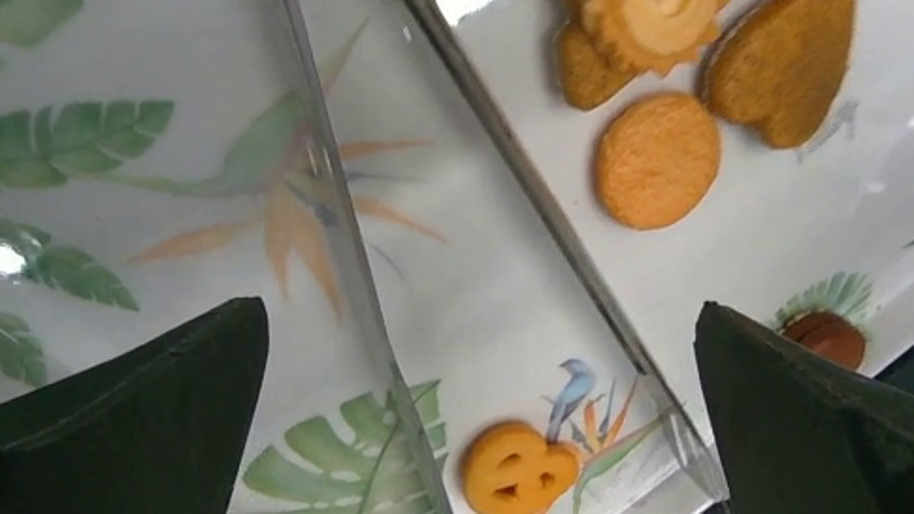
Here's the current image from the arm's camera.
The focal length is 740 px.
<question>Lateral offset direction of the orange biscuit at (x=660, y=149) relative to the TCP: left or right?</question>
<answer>right</answer>
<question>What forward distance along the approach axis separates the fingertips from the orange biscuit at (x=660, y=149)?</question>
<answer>0.073 m</answer>
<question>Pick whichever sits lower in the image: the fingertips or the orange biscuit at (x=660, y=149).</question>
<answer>the fingertips</answer>
